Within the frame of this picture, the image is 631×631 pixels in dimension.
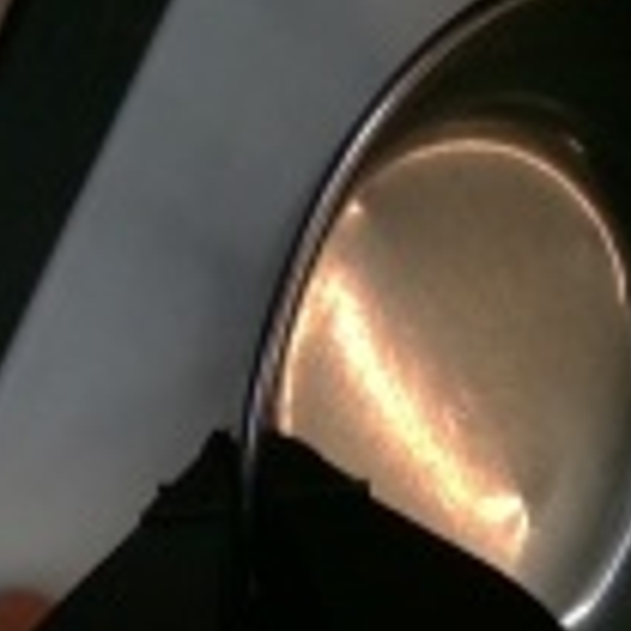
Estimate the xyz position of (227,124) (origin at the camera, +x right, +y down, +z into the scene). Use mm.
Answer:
(-23, -37, 248)

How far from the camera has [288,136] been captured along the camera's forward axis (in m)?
0.252

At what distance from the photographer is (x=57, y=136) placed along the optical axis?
0.789 feet

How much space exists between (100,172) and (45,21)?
3.2 centimetres

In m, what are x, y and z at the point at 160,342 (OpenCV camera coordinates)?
(-0.041, 0.005, 0.250)

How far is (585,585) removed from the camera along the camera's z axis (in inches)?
7.04

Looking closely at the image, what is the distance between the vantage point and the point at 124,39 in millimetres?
242

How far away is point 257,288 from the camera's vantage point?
0.255 meters

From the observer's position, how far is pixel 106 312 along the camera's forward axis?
0.806 ft

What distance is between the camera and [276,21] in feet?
0.811

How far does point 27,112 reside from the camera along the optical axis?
0.782 feet

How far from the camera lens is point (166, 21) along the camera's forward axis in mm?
241

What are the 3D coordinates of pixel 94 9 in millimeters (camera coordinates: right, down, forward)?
(-57, -59, 239)
